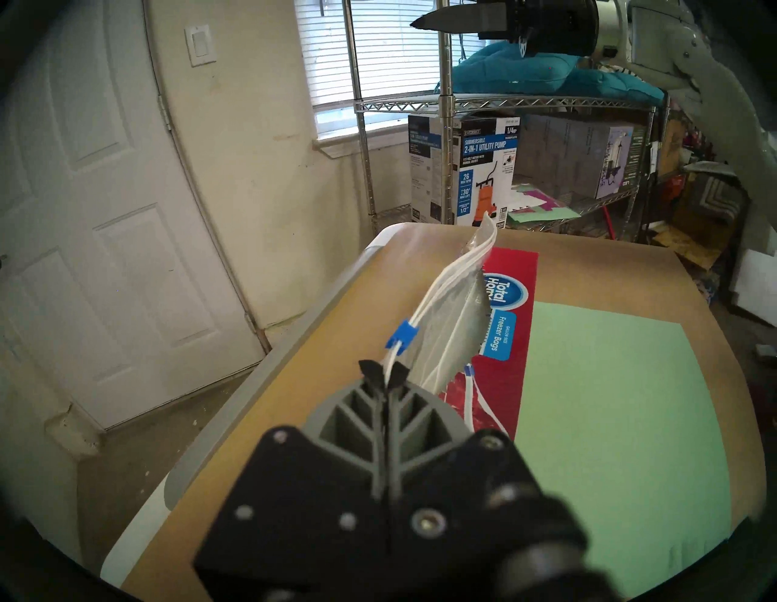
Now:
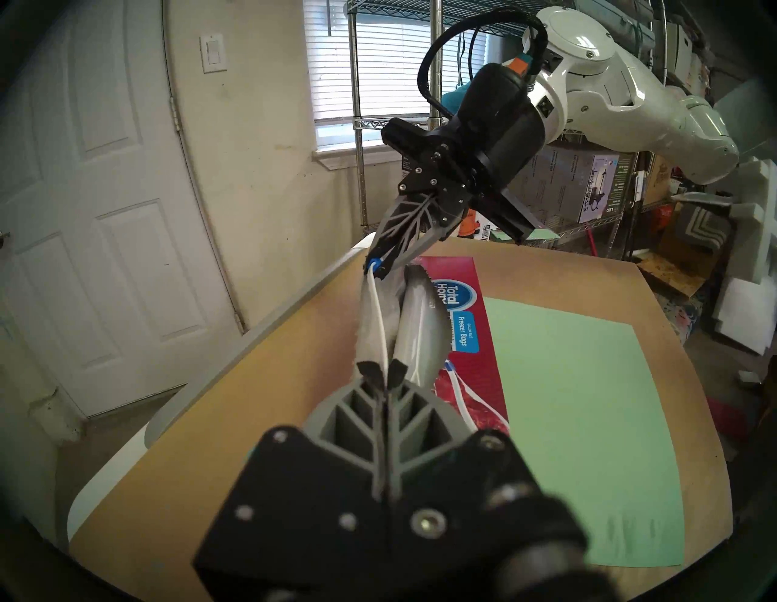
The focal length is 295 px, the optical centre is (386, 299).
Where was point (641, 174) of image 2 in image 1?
[655, 145]
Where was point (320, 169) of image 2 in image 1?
[323, 158]
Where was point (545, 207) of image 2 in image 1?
[559, 183]
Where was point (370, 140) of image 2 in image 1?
[372, 123]
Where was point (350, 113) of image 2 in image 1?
[350, 96]
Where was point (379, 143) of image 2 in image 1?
[382, 126]
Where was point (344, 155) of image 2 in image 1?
[347, 141]
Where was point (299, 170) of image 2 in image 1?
[300, 161]
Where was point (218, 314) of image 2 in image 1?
[228, 316]
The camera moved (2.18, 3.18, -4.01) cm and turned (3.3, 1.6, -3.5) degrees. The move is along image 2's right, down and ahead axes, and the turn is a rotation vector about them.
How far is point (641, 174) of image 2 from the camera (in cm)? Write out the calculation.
In image 1: (655, 145)
Lens distortion: too large to triangulate
Depth by eye ≈ 117.5 cm
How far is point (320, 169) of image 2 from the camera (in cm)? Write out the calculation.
In image 1: (323, 158)
Lens distortion: small
Without the rotation = (323, 158) rotated by (-3.3, -1.6, 3.5) degrees = (324, 174)
Shift in y = 174 − 169 = 5 px, too small to triangulate
Depth by eye ≈ 103.6 cm
